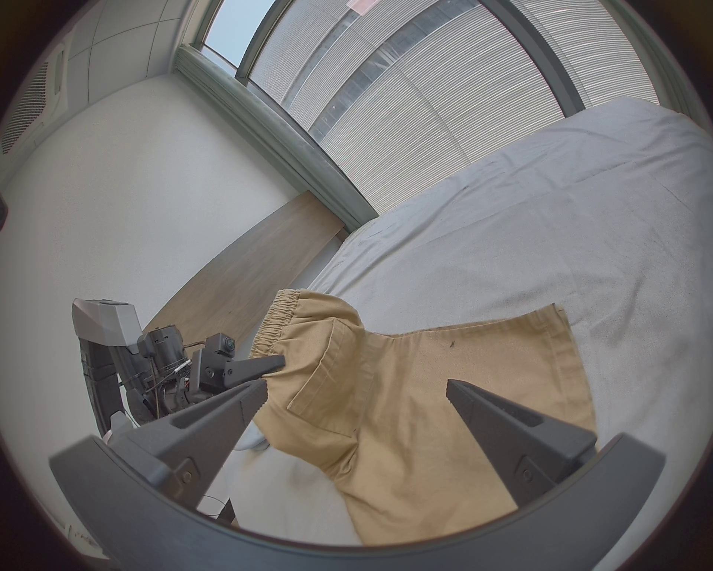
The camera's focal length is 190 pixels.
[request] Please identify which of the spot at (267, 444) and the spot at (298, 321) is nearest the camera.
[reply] The spot at (298, 321).
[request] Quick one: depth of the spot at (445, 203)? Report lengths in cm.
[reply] About 59.9 centimeters.
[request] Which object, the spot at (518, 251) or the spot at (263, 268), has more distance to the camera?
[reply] The spot at (263, 268).
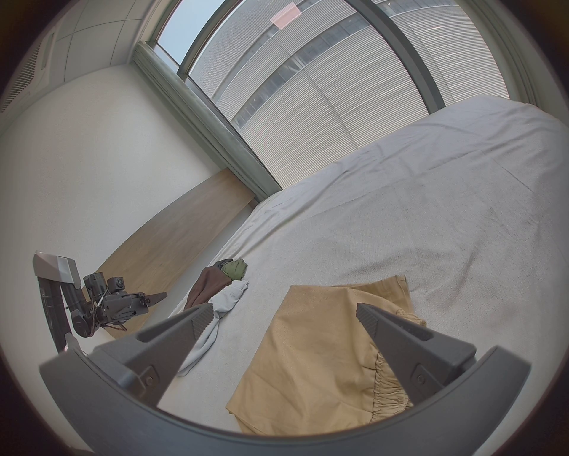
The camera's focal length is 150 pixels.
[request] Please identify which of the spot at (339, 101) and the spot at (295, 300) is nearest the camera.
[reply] The spot at (295, 300).
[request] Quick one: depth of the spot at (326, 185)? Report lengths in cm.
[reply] About 66.6 centimeters.
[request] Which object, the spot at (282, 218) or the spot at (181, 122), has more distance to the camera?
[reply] The spot at (181, 122).
